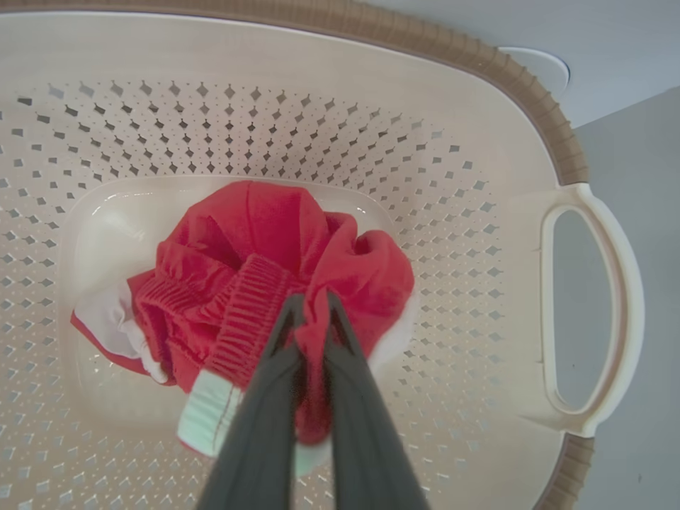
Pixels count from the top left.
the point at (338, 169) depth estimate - 9.4 inches
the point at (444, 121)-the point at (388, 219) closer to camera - The point at (444, 121)
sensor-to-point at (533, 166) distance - 5.8 inches
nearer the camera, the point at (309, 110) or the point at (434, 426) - The point at (434, 426)
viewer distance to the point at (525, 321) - 5.8 inches
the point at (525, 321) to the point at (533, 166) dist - 2.5 inches
